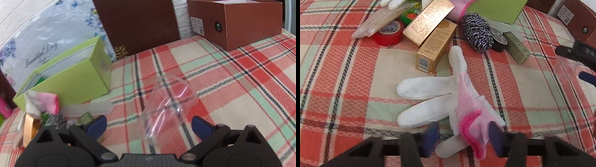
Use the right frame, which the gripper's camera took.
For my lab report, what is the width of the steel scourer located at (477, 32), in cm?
about 4.4 cm

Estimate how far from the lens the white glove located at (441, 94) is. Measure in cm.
about 19.0 cm

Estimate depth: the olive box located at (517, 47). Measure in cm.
about 27.5 cm

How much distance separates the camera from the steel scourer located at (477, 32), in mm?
about 247 mm

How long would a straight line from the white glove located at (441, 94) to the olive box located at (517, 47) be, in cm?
about 16.4 cm

